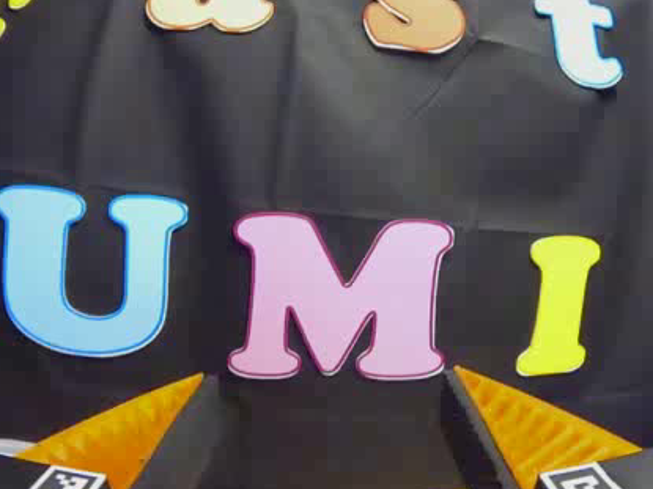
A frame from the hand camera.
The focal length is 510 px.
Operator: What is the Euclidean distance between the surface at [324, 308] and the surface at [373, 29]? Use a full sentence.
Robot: The 3D distance between the surface at [324, 308] and the surface at [373, 29] comes to 38.9 centimetres.
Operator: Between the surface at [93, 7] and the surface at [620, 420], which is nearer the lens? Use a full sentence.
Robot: The nearer to the camera, of the surface at [620, 420] and the surface at [93, 7], is the surface at [93, 7].
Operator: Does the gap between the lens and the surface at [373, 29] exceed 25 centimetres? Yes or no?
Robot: yes
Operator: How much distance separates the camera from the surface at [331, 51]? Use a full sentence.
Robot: The surface at [331, 51] appears at a camera distance of 55.3 centimetres.
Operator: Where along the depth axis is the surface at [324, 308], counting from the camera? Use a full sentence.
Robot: The surface at [324, 308] lies at roughly 58.0 centimetres from the camera.
